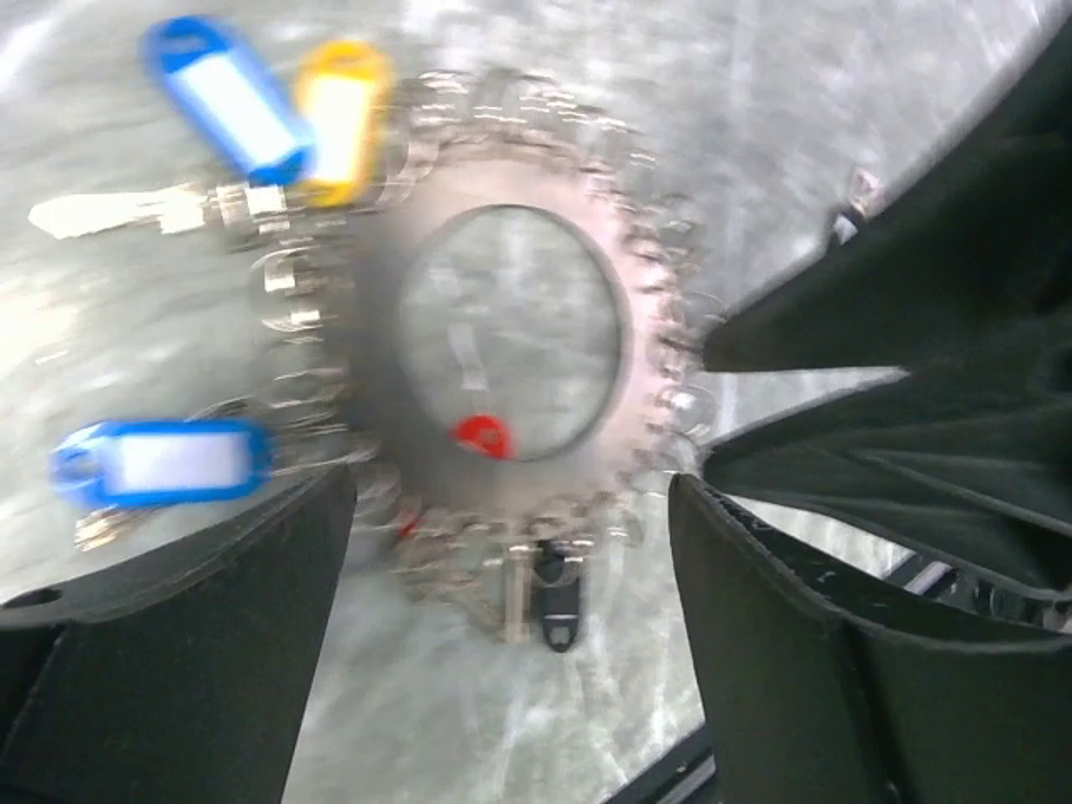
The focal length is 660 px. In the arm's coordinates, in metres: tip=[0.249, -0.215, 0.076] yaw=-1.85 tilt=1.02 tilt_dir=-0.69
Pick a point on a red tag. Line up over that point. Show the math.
Red tag: pixel (481, 434)
Going straight down, the gripper lands at: (401, 463)
Gap right in the picture ≈ 0.027 m
Gap up in the picture ≈ 0.009 m
Picture right, in the arm's axes = (cos(yaw), sin(yaw)) = (cos(-1.85), sin(-1.85)) = (-0.276, -0.961)
Picture up, in the arm's axes = (-sin(yaw), cos(yaw)) = (0.961, -0.276)
Move = gap right × picture right + gap up × picture up = 0.027 × (-0.276, -0.961) + 0.009 × (0.961, -0.276) = (0.001, -0.028) m
Goal = tip + move = (0.249, -0.215) + (0.001, -0.028) = (0.250, -0.243) m
Distance to move = √(0.001² + (-0.028)²) = 0.028 m
Lined up before moving (within 0.02 m)? 0.028 ≥ 0.02, so no
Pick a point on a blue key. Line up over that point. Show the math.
Blue key: pixel (206, 67)
Going straight down, the gripper lands at: (401, 463)
Gap right in the picture ≈ -0.058 m
Gap up in the picture ≈ 0.108 m
Picture right, in the arm's axes = (cos(yaw), sin(yaw)) = (cos(-1.85), sin(-1.85)) = (-0.276, -0.961)
Picture up, in the arm's axes = (-sin(yaw), cos(yaw)) = (0.961, -0.276)
Move = gap right × picture right + gap up × picture up = -0.058 × (-0.276, -0.961) + 0.108 × (0.961, -0.276) = (0.120, 0.026) m
Goal = tip + move = (0.249, -0.215) + (0.120, 0.026) = (0.369, -0.189) m
Distance to move = √(0.120² + 0.026²) = 0.123 m
Lined up before moving (within 0.02 m)? 0.123 ≥ 0.02, so no
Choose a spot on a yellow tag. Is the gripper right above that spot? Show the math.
Yellow tag: pixel (344, 79)
Going straight down, the gripper lands at: (401, 463)
Gap right in the picture ≈ -0.021 m
Gap up in the picture ≈ 0.114 m
Picture right, in the arm's axes = (cos(yaw), sin(yaw)) = (cos(-1.85), sin(-1.85)) = (-0.276, -0.961)
Picture up, in the arm's axes = (-sin(yaw), cos(yaw)) = (0.961, -0.276)
Move = gap right × picture right + gap up × picture up = -0.021 × (-0.276, -0.961) + 0.114 × (0.961, -0.276) = (0.115, -0.011) m
Goal = tip + move = (0.249, -0.215) + (0.115, -0.011) = (0.364, -0.226) m
Distance to move = √(0.115² + (-0.011)²) = 0.116 m
Lined up (within 0.02 m)? 0.116 ≥ 0.02, so no
